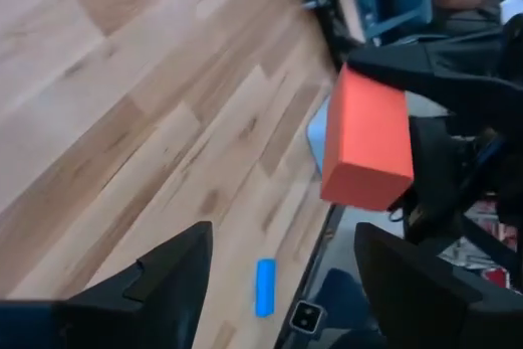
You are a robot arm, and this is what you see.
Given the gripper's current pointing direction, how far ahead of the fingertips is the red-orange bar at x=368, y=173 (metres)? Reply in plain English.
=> The red-orange bar at x=368, y=173 lies ahead of the gripper tips, along the gripper axis, by 0.032m.
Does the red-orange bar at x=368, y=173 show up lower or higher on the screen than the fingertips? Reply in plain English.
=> The red-orange bar at x=368, y=173 is higher in the photo.
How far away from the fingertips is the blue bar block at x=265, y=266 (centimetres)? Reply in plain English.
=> From the fingertips, the distance to the blue bar block at x=265, y=266 comes to 36.3cm.
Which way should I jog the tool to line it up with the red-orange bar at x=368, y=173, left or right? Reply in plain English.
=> With the gripper as reference, the red-orange bar at x=368, y=173 sits to the right.
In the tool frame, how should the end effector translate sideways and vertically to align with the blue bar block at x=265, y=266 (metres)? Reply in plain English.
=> Aligning the claw with the blue bar block at x=265, y=266 in gripper coordinates takes 0.004m to the left and 0.212m down.
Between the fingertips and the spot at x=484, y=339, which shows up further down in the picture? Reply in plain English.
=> In the picture, the spot at x=484, y=339 appears further down.
